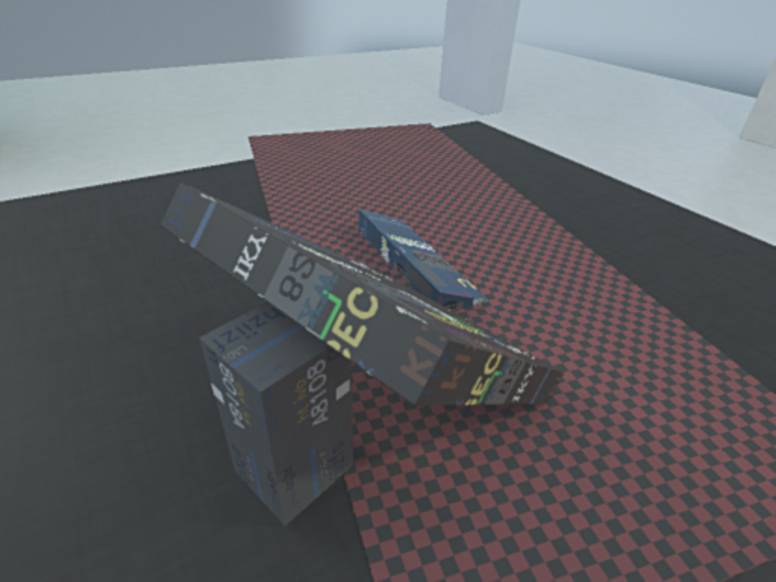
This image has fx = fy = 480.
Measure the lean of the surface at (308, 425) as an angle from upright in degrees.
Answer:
0
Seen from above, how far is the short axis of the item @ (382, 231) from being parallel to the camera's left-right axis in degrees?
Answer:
28
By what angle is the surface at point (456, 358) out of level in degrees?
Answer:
90
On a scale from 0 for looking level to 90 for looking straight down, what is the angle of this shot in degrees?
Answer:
36
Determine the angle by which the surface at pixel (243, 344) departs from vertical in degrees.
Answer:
90
